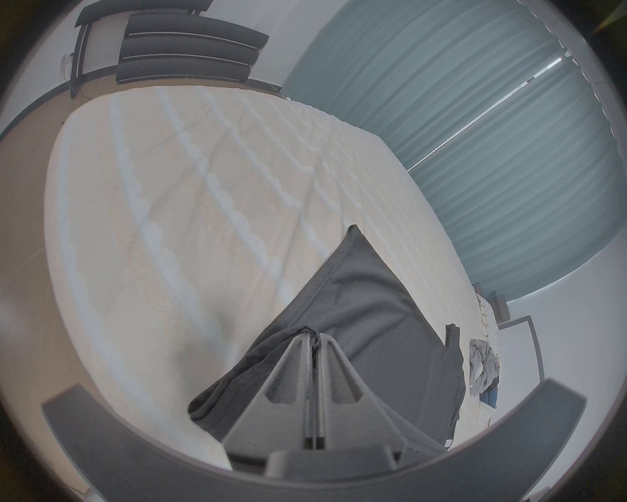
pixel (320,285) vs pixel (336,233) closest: Pixel (320,285)
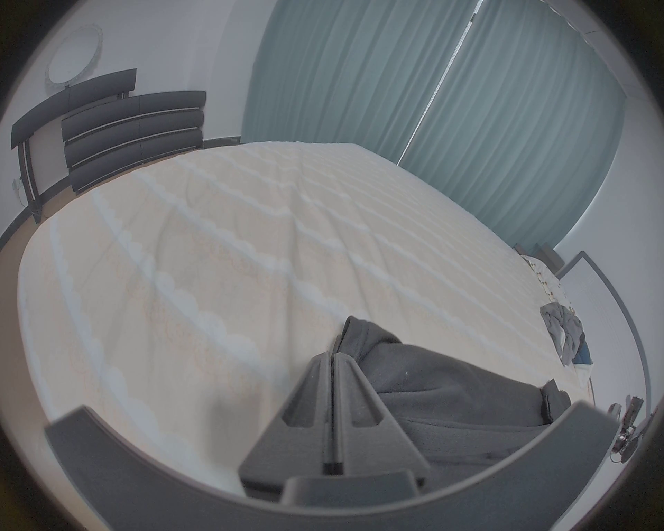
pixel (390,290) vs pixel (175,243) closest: Pixel (175,243)
